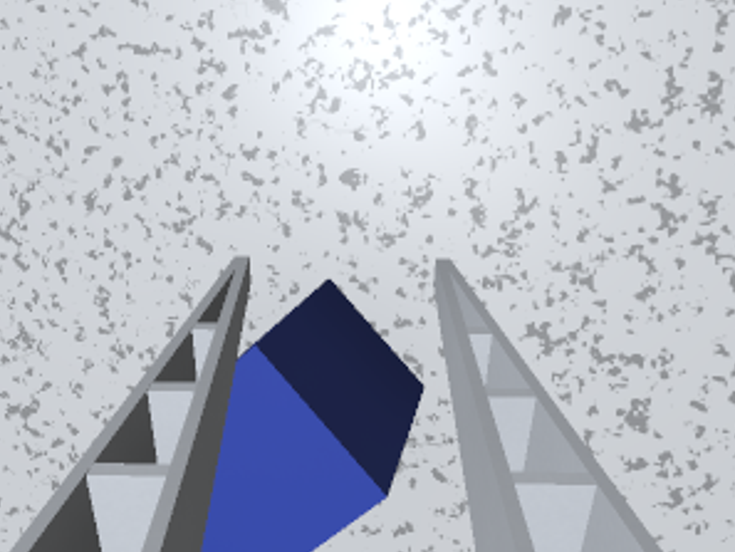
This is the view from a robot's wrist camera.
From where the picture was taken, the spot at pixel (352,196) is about 18.0 cm away.
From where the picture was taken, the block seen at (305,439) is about 13.6 cm away.
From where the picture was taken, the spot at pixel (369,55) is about 17.1 cm away.
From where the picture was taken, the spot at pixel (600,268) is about 17.2 cm away.
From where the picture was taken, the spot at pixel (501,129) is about 16.9 cm away.
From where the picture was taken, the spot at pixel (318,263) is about 18.5 cm away.
